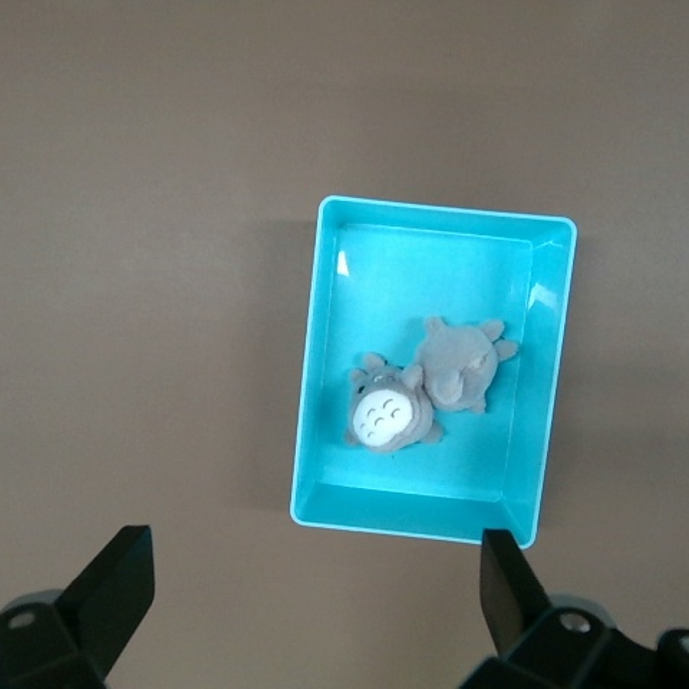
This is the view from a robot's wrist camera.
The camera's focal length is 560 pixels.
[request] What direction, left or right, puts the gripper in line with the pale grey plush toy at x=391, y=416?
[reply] Easy: right.
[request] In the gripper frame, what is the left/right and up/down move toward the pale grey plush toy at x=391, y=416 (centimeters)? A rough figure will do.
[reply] It's 5 cm right and 4 cm down.
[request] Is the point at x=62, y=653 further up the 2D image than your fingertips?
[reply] No.
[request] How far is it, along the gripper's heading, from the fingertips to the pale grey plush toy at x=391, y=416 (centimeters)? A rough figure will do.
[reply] 40 cm from the fingertips.
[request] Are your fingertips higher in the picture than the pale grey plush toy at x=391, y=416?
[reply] No.
